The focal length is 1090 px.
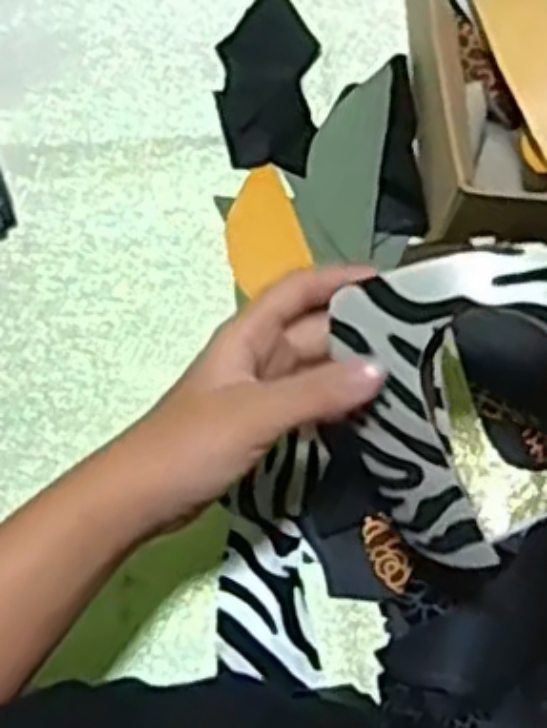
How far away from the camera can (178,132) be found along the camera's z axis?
0.614m

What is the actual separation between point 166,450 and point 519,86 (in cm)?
23.8

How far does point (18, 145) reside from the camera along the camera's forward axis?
60.9cm

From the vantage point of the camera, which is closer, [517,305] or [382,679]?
[517,305]

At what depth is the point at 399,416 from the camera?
0.410m

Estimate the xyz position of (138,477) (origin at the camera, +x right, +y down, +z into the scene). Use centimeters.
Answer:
(-5.0, 4.2, 40.0)

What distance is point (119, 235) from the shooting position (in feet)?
1.976

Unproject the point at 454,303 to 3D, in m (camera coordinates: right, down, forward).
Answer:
(0.064, -0.021, 0.382)

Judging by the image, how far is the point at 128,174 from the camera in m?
0.610

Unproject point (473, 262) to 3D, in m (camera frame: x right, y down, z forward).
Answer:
(0.070, -0.035, 0.379)

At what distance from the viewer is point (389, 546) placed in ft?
1.773

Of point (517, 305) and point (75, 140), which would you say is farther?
point (75, 140)

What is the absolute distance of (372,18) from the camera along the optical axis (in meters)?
0.636

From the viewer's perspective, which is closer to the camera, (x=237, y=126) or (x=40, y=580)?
(x=40, y=580)

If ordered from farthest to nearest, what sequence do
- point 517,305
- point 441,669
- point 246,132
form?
point 246,132
point 441,669
point 517,305

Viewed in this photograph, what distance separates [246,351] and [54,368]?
0.650ft

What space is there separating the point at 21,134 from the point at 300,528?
0.268 m

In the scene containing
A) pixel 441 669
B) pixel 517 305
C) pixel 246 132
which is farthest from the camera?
pixel 246 132

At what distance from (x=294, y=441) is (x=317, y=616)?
0.324ft

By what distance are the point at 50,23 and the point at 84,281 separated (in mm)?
156

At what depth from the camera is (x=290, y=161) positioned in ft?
1.973

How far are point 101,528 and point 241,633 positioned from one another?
0.177m

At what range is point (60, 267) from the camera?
0.599 meters
